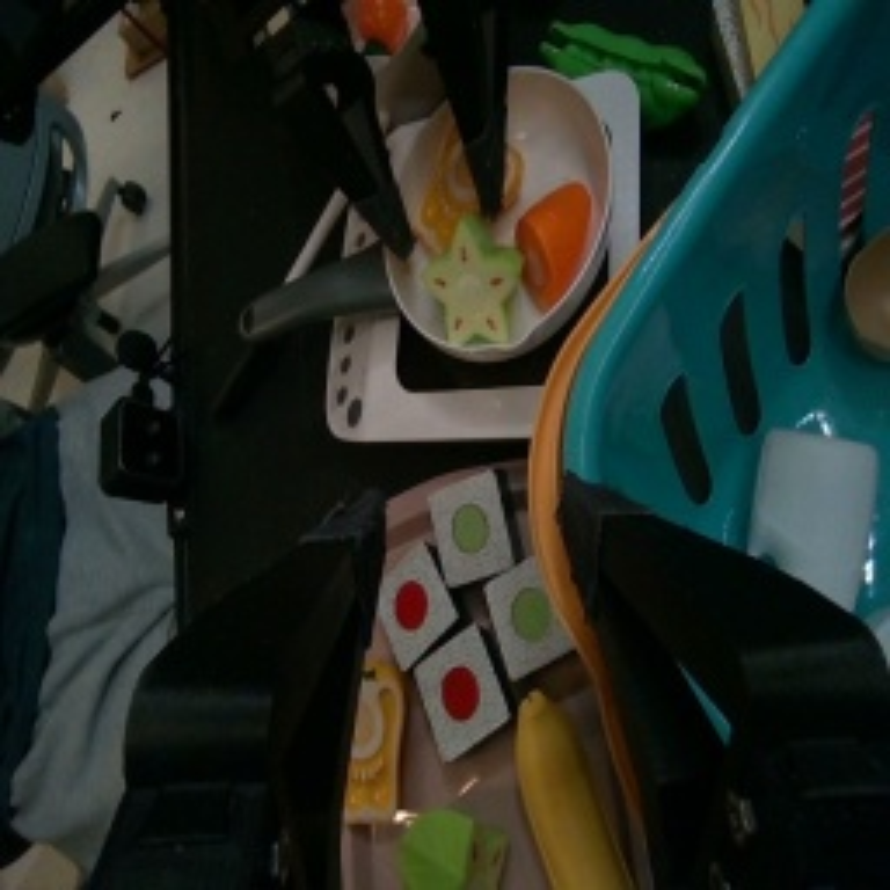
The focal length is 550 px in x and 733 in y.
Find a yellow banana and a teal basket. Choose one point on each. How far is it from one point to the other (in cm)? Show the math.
Yellow banana: at (568, 822), depth ≈ 22.4 cm
Teal basket: at (731, 328), depth ≈ 20.7 cm
Gap across the image ≈ 16.1 cm
Depth gap = 22.4 − 20.7 = 1.7 cm
Straight-line distance = √(gap across the image² + depth gap²) = √(16.1² + 1.7²) = 16.2 cm
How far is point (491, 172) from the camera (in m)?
0.267
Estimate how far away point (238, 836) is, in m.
0.067
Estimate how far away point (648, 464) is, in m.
0.202
